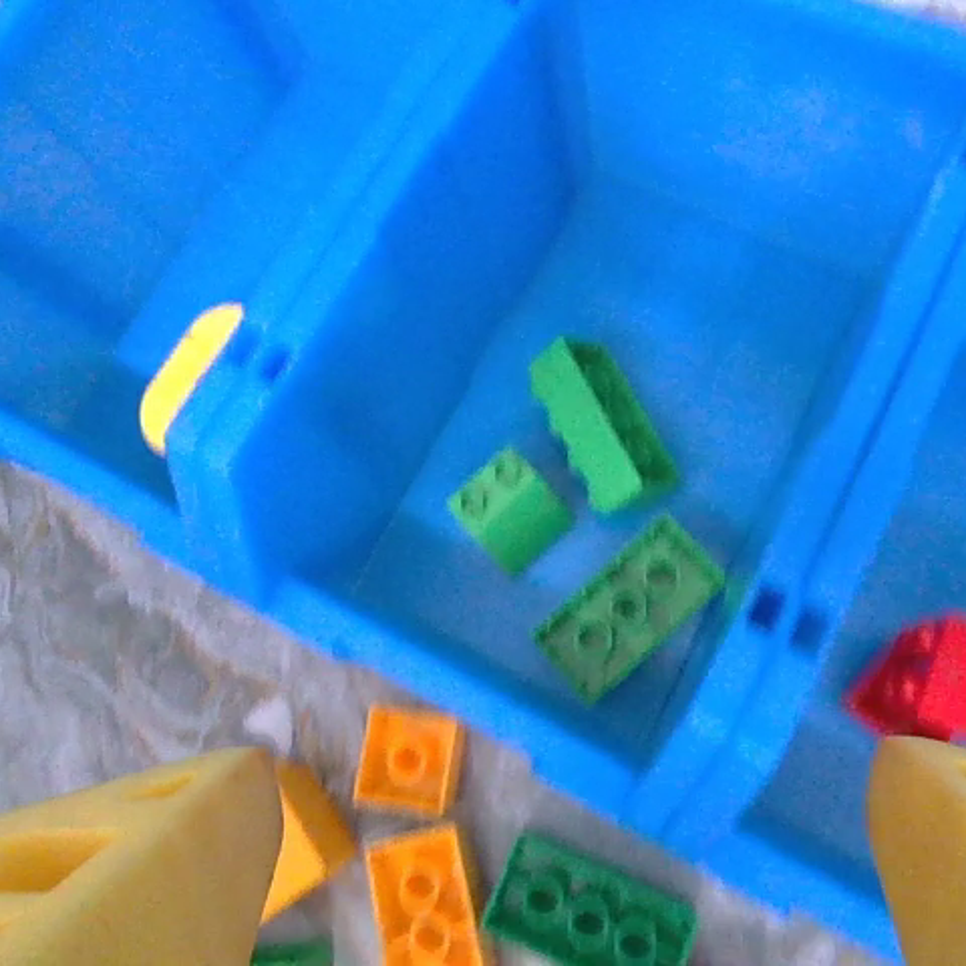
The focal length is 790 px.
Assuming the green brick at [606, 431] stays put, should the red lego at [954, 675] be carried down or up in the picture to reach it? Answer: up
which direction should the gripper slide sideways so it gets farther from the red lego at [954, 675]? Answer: left
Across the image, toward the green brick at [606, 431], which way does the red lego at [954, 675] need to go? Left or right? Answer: left
